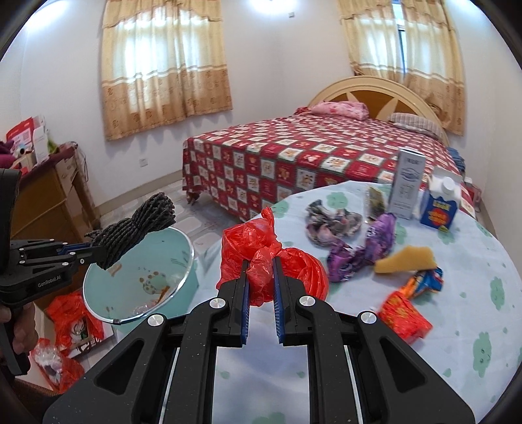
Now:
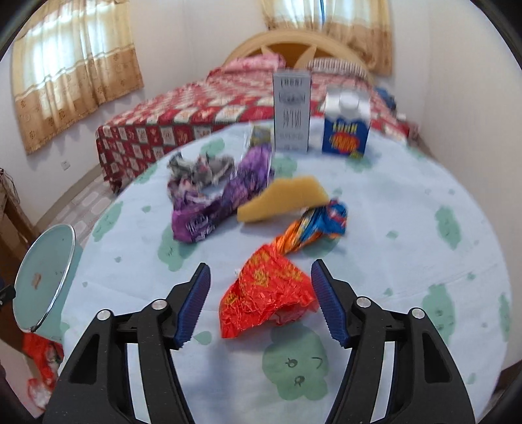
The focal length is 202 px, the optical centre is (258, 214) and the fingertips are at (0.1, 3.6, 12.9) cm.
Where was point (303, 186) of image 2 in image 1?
[423, 254]
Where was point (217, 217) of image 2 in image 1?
[358, 265]
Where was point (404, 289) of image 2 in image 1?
[466, 333]
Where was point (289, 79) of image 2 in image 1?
[411, 158]
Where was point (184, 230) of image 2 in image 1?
[336, 272]
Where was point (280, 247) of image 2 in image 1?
[404, 294]
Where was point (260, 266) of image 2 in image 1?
[400, 306]
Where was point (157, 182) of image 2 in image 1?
[292, 220]
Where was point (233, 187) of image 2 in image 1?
[373, 244]
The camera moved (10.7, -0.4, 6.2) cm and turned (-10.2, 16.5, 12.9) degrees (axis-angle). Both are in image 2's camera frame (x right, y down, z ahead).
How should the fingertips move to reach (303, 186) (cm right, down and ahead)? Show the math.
Match in image 1: (423, 254)
Lens distortion: too large to triangulate
Depth by eye ≈ 17.3 cm
Right of the camera = (x − centre x) × depth / focal length = (303 − 258) × 17.3 / 202 = 3.9 cm
Down from the camera = (y − centre y) × depth / focal length = (186 − 214) × 17.3 / 202 = -2.4 cm
From the fingertips = (right, down, depth) − fingertips = (3.9, -2.4, 17.3) − (0.1, 3.6, 12.9) = (3.8, -6.0, 4.4) cm
Would the fingertips close on that exact spot? no
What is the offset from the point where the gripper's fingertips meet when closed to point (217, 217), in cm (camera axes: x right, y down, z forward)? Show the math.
Match in image 1: (358, 265)
Lens distortion: too large to triangulate
Depth by eye ≈ 20.2 cm
Right of the camera = (x − centre x) × depth / focal length = (217 − 258) × 20.2 / 202 = -4.1 cm
Down from the camera = (y − centre y) × depth / focal length = (217 − 214) × 20.2 / 202 = 0.3 cm
From the fingertips = (right, down, depth) − fingertips = (-4.1, 0.3, 20.2) − (0.1, 3.6, 12.9) = (-4.2, -3.3, 7.3) cm
Would the fingertips close on that exact spot? no
